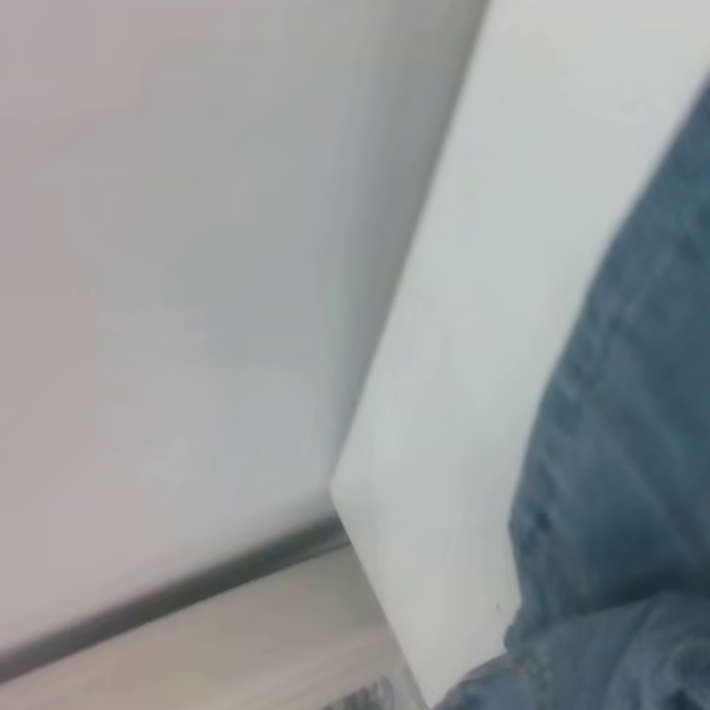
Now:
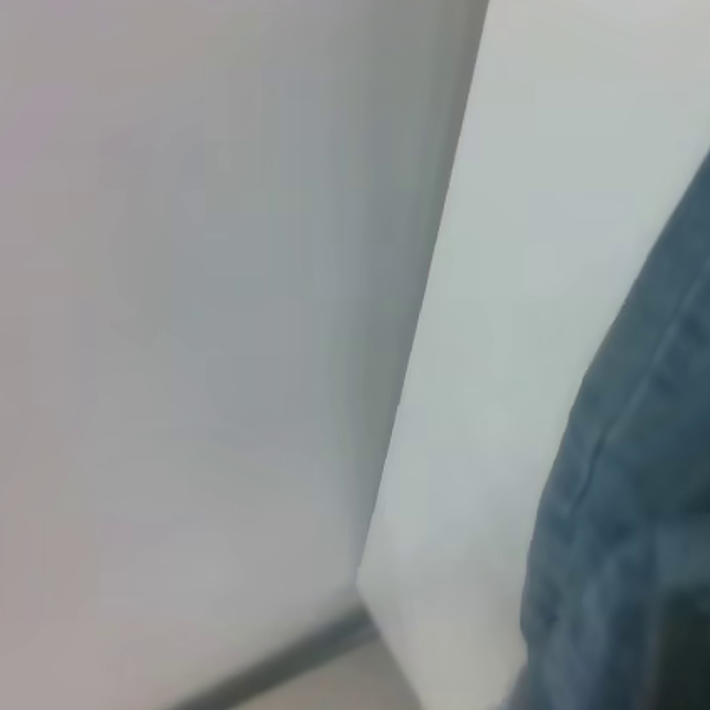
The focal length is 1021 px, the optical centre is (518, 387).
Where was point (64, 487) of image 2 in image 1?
[57, 330]
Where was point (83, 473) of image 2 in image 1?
[77, 319]
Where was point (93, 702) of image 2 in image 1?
[60, 567]
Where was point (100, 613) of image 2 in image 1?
[77, 472]
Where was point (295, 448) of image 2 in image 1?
[286, 325]
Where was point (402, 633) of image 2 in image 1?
[372, 530]
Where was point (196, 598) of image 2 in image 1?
[172, 471]
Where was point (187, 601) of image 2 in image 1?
[163, 473]
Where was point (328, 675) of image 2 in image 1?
[293, 568]
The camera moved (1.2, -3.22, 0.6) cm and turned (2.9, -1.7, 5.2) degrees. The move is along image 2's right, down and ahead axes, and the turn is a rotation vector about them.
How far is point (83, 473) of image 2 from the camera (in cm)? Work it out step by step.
Match in image 1: (77, 319)
Lens distortion: small
Corrected for the turn = (77, 319) rotated by (-2.9, 1.7, -5.2) degrees = (111, 410)
Shift in y = 410 − 473 = -63 px
Pixels from centre = 410 − 387 = 23 px
Depth = (focal length × move down − pixels from centre × move ahead) ÷ shift = (1021 × (-3.22) − 23 × 0.6) ÷ (-63) = (-3287.62 − 13.8) ÷ (-63) = -3301.42 ÷ (-63) = 52.4 cm
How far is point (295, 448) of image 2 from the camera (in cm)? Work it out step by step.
Match in image 1: (286, 325)
Lens distortion: small
Corrected for the turn = (286, 325) rotated by (-2.9, 1.7, -5.2) degrees = (316, 397)
Shift in y = 397 − 448 = -51 px
Pixels from centre = 397 − 387 = 10 px
Depth = (focal length × move down − pixels from centre × move ahead) ÷ shift = (1021 × (-3.22) − 10 × 0.6) ÷ (-51) = (-3287.62 − 6) ÷ (-51) = -3293.62 ÷ (-51) = 64.6 cm
